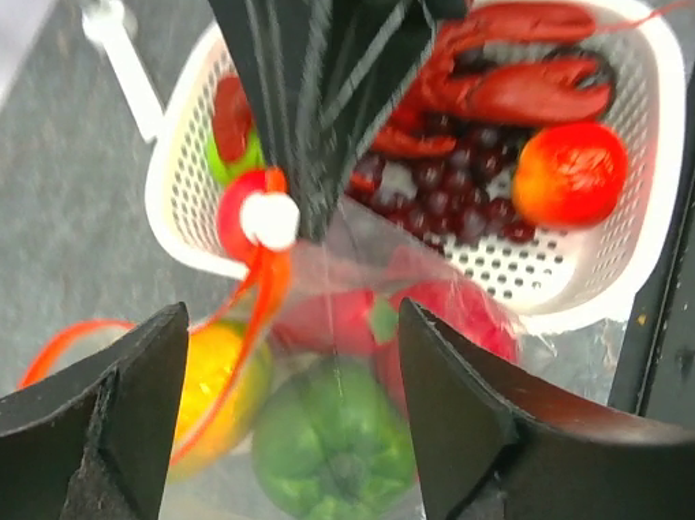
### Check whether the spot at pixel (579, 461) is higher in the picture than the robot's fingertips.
no

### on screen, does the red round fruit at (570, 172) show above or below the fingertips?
above

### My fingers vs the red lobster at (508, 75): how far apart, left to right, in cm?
13.8 to the right

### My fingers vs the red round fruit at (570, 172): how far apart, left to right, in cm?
17.1 to the right

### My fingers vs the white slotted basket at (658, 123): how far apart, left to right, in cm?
21.9 to the right

